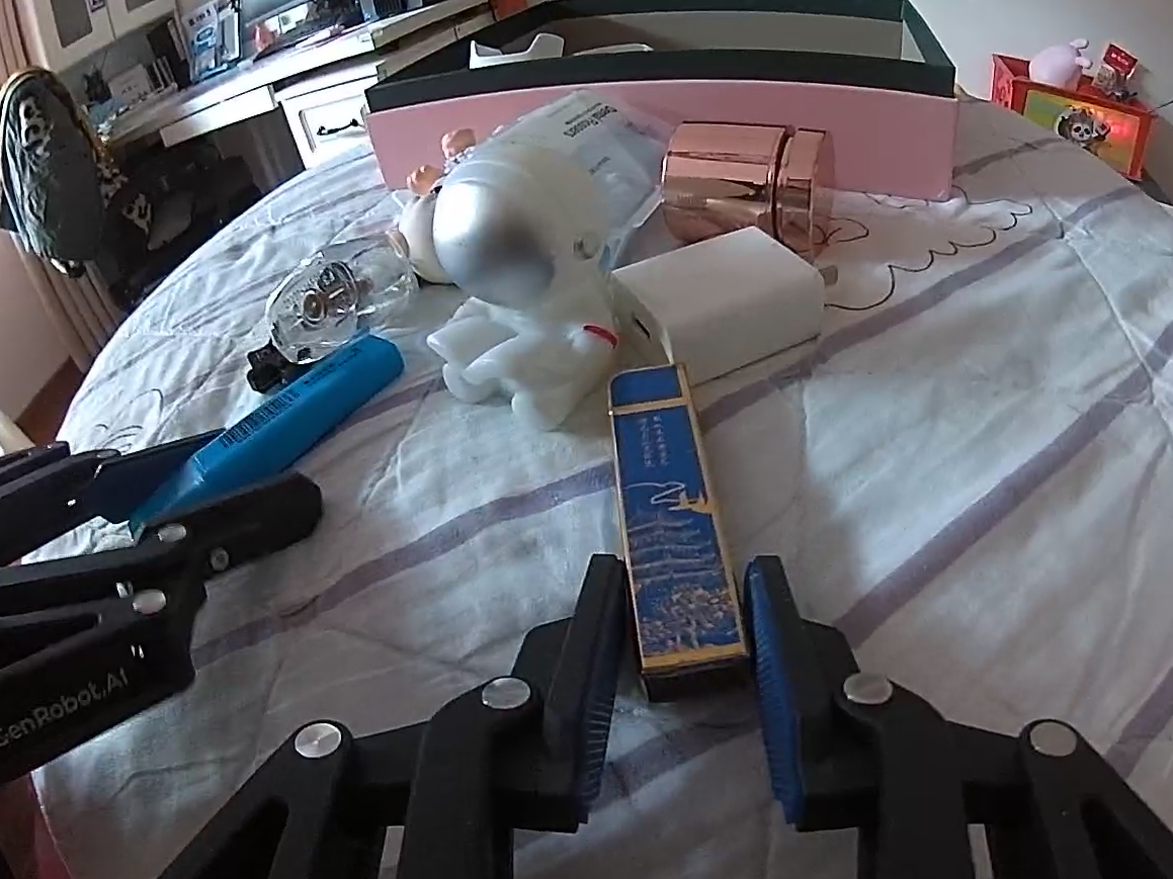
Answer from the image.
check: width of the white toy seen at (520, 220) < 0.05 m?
Yes.
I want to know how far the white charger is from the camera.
Approx. 0.160 m.
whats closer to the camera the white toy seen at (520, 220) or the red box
The white toy.
